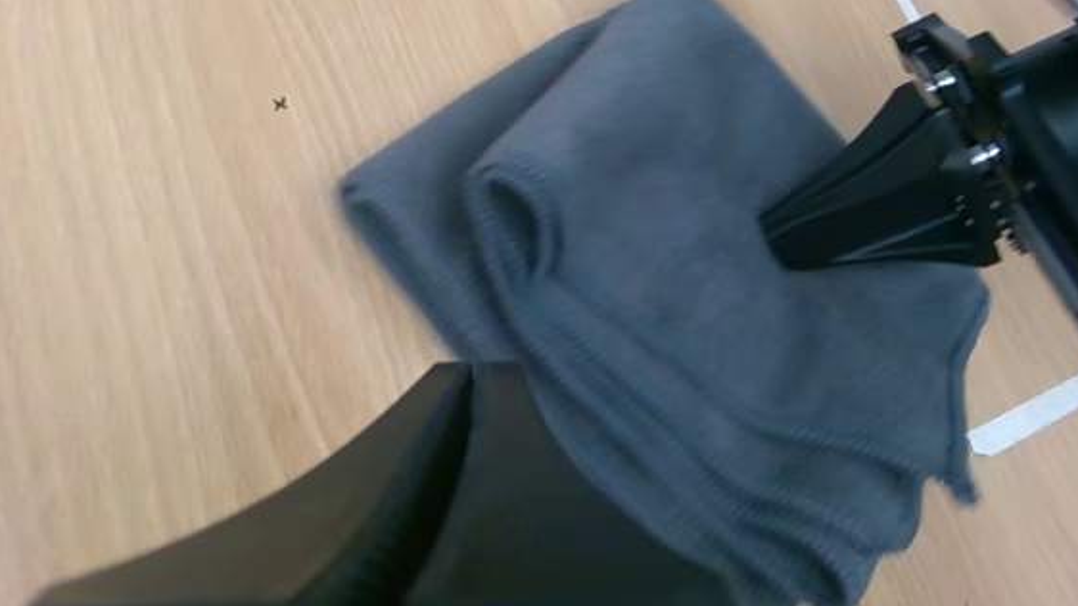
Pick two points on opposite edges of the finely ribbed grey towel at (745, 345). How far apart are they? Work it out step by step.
Real size ≈ 21.4 cm
Endpoints: (493, 77), (916, 526)
Size in pixels = √((916 - 493)² + (526 - 77)²) = 617 px
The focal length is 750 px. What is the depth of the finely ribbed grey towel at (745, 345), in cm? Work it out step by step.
Distance = focal length × real size / size in pixels = 750 × 21.4 / 617 = 26.0 cm
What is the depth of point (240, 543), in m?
0.062
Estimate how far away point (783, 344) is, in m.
0.265
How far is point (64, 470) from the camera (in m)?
0.176
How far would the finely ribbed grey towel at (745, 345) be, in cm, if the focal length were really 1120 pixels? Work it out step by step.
Distance = focal length × real size / size in pixels = 1120 × 21.4 / 617 = 38.8 cm
